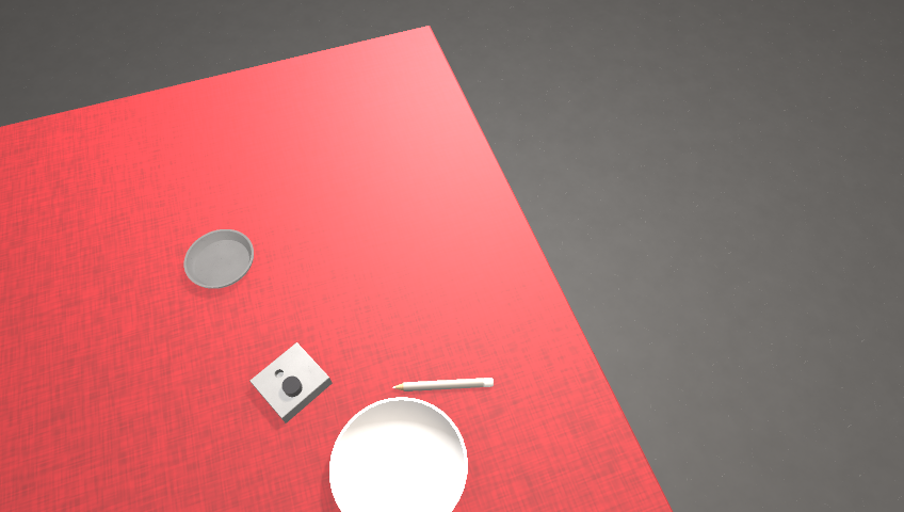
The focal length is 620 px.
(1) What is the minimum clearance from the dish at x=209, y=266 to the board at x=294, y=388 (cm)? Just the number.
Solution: 11
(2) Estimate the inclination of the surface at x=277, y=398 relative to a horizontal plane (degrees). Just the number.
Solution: 0
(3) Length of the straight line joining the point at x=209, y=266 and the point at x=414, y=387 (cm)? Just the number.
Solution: 29
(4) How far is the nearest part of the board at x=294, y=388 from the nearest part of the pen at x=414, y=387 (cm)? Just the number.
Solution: 7
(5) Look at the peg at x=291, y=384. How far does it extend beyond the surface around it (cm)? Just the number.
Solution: 1
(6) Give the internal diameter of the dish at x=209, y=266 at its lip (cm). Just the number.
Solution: 8
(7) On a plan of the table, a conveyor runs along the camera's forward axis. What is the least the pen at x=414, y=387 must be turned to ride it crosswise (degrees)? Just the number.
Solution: 3
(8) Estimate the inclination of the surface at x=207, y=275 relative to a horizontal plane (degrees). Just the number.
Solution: 0
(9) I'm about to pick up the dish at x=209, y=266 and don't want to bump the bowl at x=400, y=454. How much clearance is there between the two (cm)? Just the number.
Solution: 22
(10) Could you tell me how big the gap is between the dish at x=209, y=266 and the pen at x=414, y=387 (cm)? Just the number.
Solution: 22
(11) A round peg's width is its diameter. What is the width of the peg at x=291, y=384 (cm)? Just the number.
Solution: 2
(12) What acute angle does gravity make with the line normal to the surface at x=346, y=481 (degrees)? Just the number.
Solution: 42
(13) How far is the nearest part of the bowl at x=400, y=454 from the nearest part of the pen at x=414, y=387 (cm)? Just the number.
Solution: 2
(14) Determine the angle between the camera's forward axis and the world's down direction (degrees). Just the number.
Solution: 32
